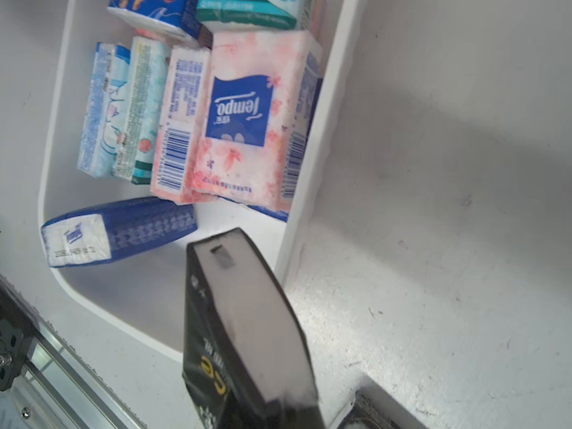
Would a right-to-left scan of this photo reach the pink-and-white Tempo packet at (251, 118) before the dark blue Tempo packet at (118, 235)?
yes
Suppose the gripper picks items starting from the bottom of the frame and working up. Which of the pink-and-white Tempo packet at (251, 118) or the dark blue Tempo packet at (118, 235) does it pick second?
the pink-and-white Tempo packet
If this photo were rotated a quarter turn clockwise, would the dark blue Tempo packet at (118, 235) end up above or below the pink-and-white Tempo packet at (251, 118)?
above
